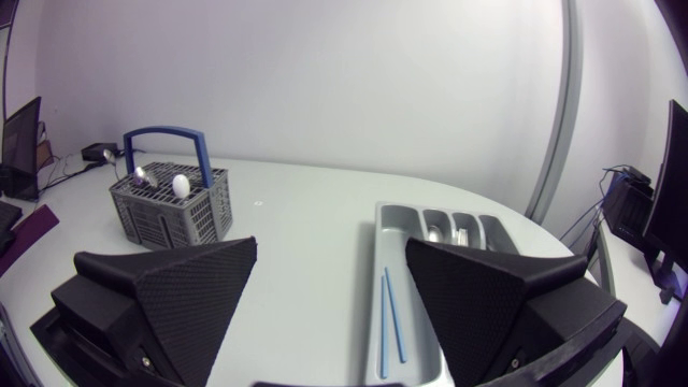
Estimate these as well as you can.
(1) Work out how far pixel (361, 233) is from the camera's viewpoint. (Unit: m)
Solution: 0.479 m or so.
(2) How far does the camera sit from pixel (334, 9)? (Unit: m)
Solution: I'd estimate 0.595 m.
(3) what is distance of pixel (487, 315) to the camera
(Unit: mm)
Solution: That's 47 mm.
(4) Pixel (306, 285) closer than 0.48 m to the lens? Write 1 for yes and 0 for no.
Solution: 1
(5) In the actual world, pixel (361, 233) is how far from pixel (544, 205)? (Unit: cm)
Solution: Roughly 56.0 cm.
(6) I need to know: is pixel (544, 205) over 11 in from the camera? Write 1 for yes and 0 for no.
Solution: 1
